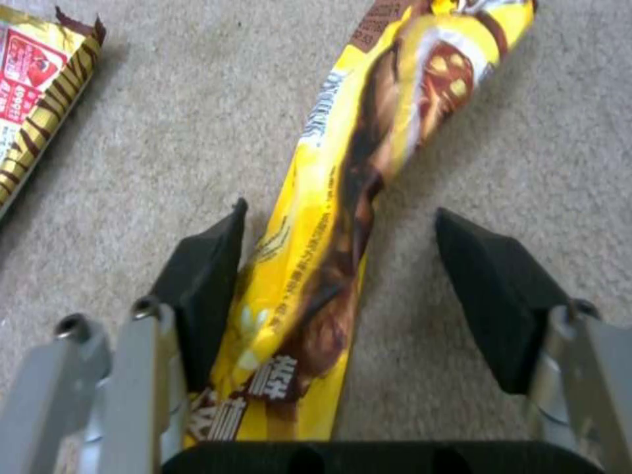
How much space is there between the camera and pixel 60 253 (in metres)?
0.147

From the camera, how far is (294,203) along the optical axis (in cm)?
12.4

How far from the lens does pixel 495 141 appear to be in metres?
0.148

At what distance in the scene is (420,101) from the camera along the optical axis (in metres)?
0.119

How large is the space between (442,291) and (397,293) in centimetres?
1.9

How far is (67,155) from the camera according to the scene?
0.159 metres

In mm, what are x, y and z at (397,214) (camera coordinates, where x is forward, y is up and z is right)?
(145, 8, 36)

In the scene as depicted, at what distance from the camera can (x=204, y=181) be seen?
15.3 centimetres

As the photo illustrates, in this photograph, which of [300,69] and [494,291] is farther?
[300,69]

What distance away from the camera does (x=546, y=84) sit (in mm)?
153

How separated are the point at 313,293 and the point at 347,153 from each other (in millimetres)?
41

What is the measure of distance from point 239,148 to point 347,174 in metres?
0.063

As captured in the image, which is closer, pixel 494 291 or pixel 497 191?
pixel 494 291

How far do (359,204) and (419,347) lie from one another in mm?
53

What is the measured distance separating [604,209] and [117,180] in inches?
8.72

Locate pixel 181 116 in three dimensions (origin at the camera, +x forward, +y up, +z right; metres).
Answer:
(0.161, 0.046, -0.068)

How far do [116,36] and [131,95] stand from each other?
33 mm

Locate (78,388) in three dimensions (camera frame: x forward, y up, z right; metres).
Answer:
(0.071, -0.025, -0.053)

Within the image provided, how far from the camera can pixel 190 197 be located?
15.1 cm

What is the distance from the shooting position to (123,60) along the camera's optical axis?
17.1cm
